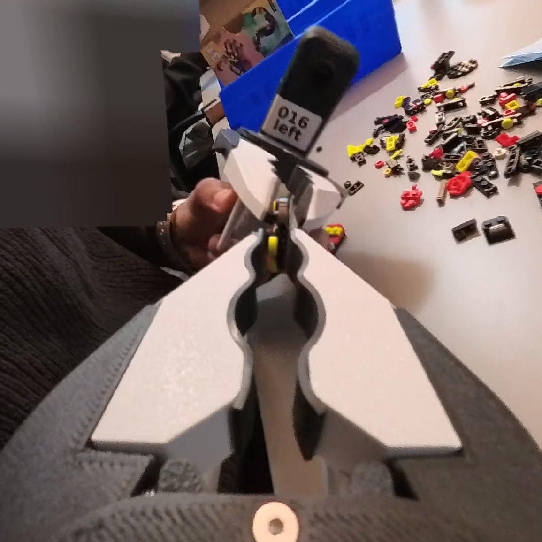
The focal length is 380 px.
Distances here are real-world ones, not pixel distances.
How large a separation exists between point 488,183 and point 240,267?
245mm

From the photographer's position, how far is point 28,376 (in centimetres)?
19.5

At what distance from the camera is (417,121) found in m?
0.402

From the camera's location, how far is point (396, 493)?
6.1 centimetres

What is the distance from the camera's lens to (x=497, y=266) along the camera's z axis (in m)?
0.228

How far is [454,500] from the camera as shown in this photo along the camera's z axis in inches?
2.22

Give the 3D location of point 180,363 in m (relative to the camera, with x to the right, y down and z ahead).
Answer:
(-0.019, 0.019, 0.079)

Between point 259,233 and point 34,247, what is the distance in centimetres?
17.0

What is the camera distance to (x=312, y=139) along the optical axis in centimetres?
29.4

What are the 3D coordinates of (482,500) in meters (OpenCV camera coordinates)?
(0.032, 0.034, 0.056)

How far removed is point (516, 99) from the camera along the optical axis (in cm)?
33.1

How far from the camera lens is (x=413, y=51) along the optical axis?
1.791 ft

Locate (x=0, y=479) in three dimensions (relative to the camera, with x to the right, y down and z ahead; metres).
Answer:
(-0.042, 0.032, 0.060)

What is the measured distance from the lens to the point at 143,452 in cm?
6.4
